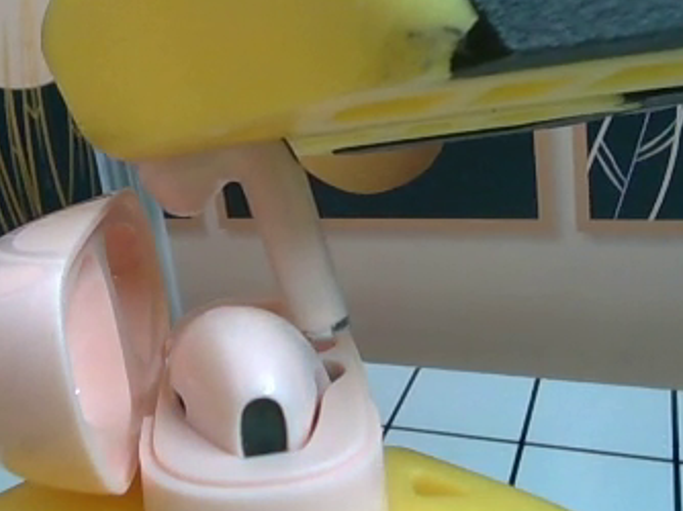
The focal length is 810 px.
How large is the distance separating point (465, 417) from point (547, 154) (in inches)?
9.04

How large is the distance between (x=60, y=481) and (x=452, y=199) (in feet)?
2.241

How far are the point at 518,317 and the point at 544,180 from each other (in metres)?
0.131

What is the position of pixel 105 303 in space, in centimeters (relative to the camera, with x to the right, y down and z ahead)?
(-2.3, 0.5, 7.6)

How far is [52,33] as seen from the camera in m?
0.072

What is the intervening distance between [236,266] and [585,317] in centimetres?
34.5

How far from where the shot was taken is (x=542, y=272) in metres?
0.734

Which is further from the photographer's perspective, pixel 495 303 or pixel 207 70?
pixel 495 303

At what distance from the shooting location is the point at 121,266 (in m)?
0.087

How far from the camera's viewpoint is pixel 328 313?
3.39 inches

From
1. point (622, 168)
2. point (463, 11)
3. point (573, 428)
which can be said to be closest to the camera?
point (463, 11)

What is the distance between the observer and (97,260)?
78mm

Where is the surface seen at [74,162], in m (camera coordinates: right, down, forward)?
(-0.265, -0.092, 0.779)

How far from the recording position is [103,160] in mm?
811

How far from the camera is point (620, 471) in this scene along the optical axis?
1.863 ft

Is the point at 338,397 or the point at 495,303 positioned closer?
the point at 338,397

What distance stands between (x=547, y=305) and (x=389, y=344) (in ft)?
0.517

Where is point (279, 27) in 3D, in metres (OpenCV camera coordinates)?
(-0.005, -0.017, 0.059)

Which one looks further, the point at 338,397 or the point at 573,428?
the point at 573,428

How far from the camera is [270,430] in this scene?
65 millimetres

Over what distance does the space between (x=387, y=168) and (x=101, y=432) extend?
0.690 meters

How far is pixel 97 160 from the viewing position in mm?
810

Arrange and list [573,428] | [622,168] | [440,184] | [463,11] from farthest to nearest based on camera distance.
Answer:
[440,184]
[622,168]
[573,428]
[463,11]
